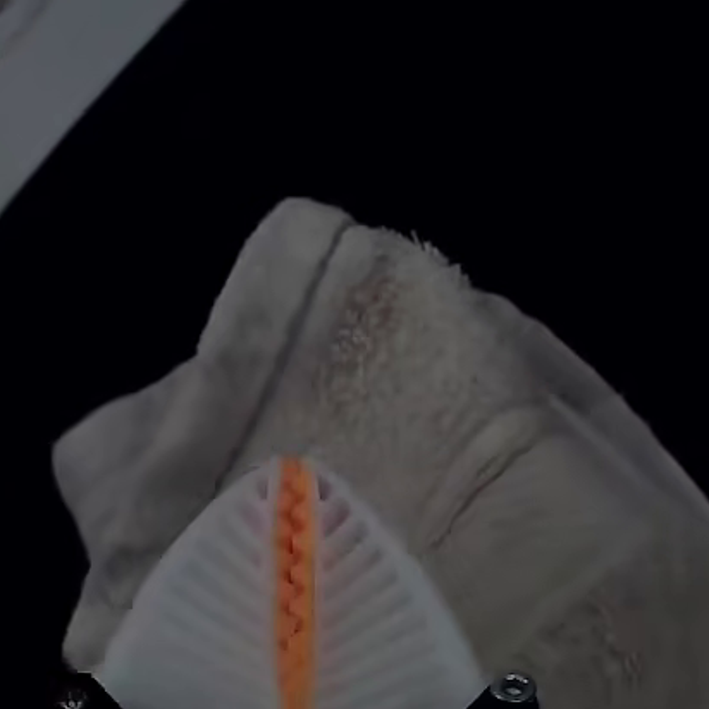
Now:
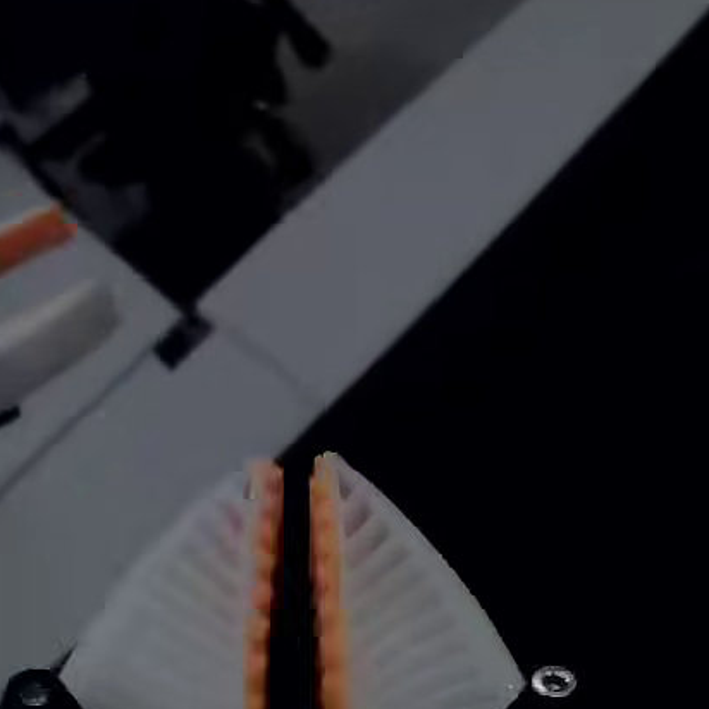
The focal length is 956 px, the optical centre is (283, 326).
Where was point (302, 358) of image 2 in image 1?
out of view
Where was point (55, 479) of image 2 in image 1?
[36, 53]
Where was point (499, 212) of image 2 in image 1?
out of view
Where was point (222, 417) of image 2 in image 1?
out of view
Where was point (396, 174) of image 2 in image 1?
out of view
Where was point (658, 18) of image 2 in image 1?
out of view
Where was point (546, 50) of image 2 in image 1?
out of view
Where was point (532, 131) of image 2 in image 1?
out of view
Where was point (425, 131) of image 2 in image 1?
out of view
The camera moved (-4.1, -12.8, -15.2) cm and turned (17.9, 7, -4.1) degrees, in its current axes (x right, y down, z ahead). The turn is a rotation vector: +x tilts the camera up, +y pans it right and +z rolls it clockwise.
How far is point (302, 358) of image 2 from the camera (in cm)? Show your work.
Match in image 1: out of view, so can't triangulate
Estimated depth ~ 66.0 cm
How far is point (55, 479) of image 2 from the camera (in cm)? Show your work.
Match in image 1: (36, 53)
Lens distortion: too large to triangulate
Estimated depth ~ 71.5 cm
